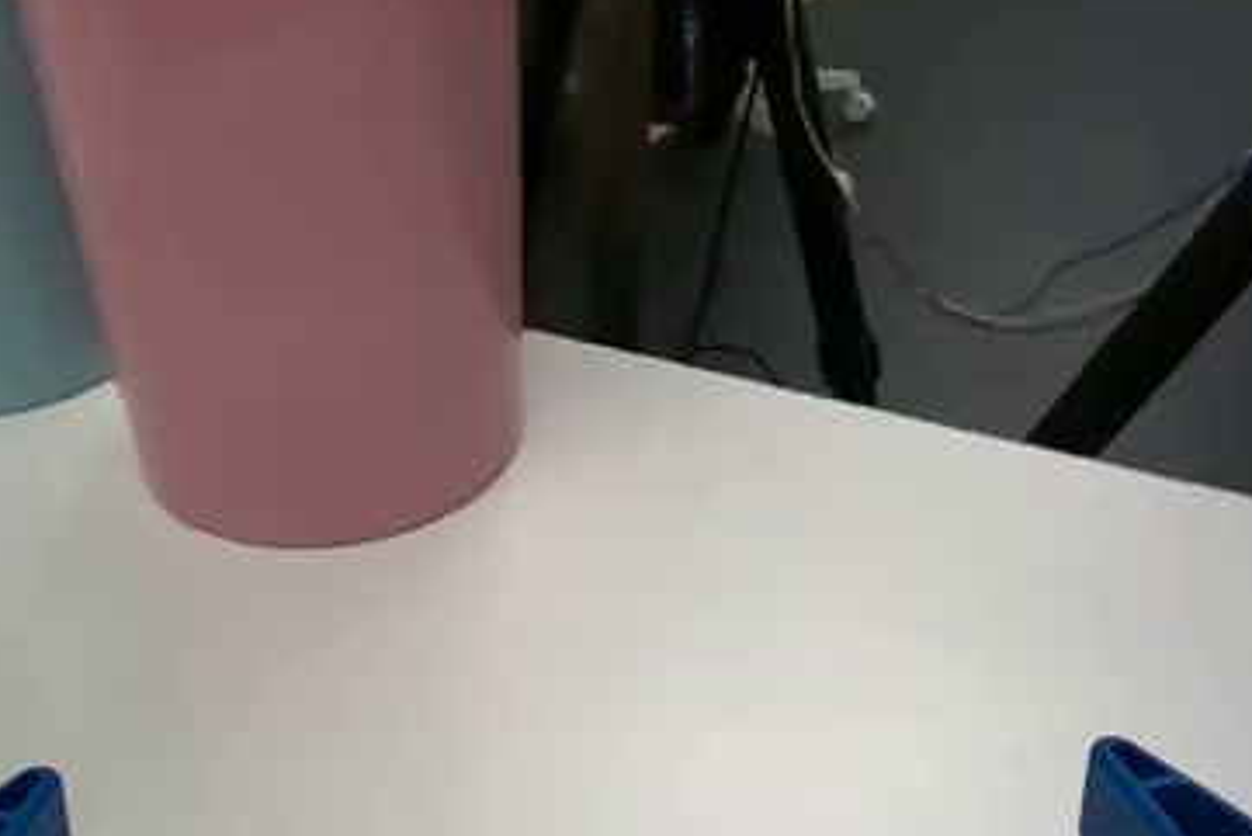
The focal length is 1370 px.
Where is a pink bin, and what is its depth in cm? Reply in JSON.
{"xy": [286, 95], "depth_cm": 38.0}
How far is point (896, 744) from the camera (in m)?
0.404
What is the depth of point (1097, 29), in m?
3.246
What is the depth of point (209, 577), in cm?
46.7
